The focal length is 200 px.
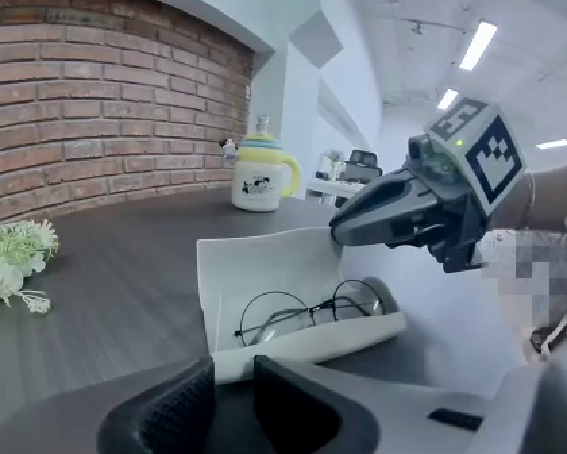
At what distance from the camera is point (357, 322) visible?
0.13 meters

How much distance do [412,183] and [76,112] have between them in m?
0.73

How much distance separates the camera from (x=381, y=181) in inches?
9.34

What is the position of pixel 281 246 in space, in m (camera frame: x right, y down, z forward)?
(-0.001, 0.015, 0.164)

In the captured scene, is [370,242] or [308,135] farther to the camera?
[308,135]

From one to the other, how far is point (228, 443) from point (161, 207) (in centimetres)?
45.8

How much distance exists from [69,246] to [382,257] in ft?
1.58

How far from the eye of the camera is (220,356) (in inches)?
3.67

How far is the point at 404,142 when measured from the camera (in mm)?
4789

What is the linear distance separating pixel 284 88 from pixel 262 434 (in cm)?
112.0

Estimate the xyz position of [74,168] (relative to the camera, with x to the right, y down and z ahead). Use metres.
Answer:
(-0.552, -0.194, 0.377)

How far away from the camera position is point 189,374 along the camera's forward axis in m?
0.06

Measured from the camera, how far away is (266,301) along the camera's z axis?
150 millimetres

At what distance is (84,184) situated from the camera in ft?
1.34

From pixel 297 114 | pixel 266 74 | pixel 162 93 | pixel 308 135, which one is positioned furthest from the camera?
pixel 308 135

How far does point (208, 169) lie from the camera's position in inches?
33.39

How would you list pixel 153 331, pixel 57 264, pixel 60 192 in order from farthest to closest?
pixel 60 192 > pixel 57 264 > pixel 153 331

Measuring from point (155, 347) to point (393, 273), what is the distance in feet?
0.99

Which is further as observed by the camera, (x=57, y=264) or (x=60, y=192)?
(x=60, y=192)

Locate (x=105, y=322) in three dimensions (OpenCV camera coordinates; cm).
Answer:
(-13.0, 6.9, 10.3)

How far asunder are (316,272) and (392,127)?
5.97m

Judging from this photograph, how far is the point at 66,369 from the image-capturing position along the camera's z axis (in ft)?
0.19

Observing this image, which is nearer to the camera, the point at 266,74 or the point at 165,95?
the point at 165,95
